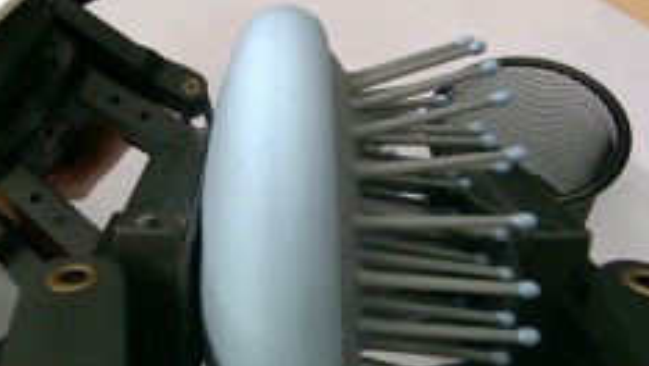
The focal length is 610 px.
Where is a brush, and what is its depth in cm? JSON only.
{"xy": [373, 295], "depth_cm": 8.3}
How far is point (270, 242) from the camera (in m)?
0.069
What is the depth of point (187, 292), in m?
0.077
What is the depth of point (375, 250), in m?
0.085
